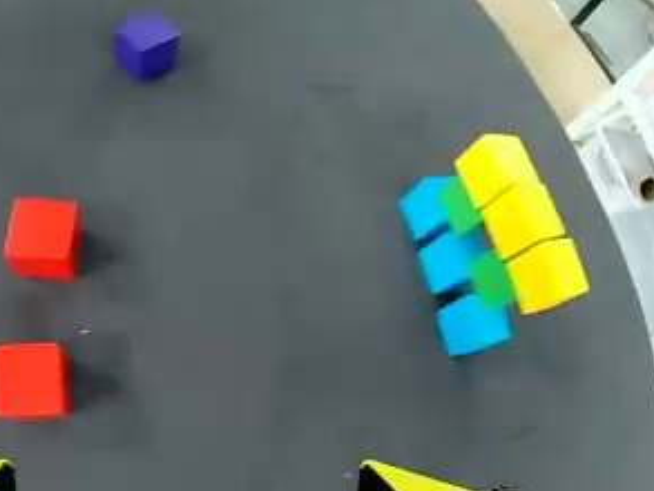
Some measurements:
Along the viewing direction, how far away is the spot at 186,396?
approximately 20.8cm

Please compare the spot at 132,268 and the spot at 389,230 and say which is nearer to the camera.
the spot at 132,268

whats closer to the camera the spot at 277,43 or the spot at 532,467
the spot at 532,467

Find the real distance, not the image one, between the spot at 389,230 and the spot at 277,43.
approximately 16.6cm

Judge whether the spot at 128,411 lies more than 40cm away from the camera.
no

